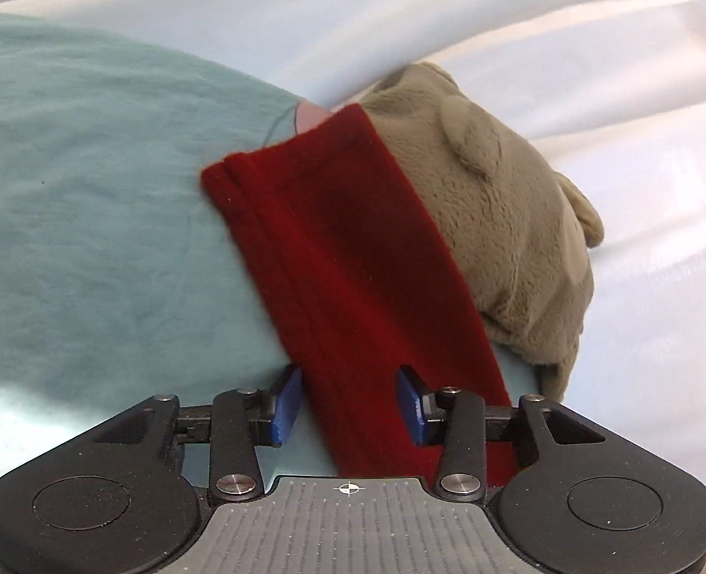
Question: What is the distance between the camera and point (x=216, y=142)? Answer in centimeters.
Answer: 15.2

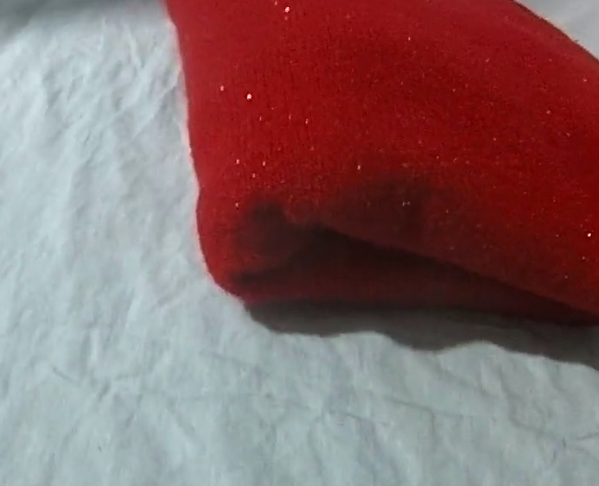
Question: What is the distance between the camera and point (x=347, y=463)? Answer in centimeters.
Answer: 21.1

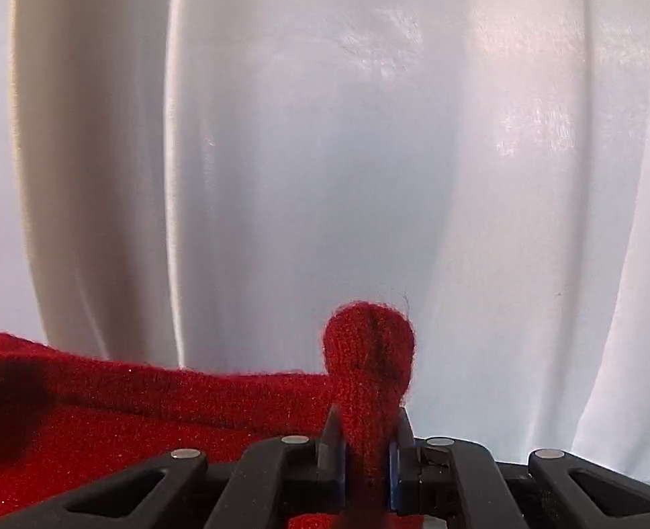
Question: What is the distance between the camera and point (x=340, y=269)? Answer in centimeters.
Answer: 36.5

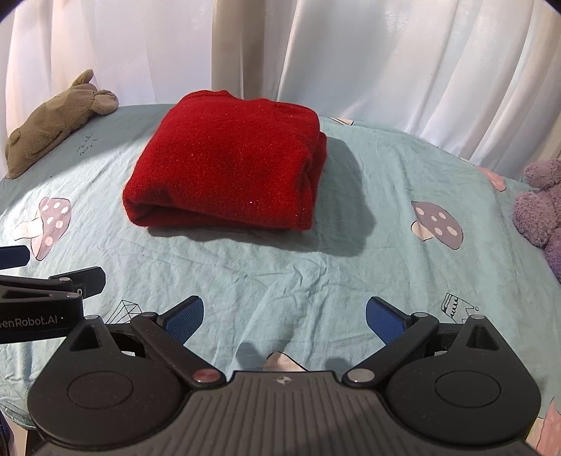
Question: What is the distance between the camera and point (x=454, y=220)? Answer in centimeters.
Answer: 36.5

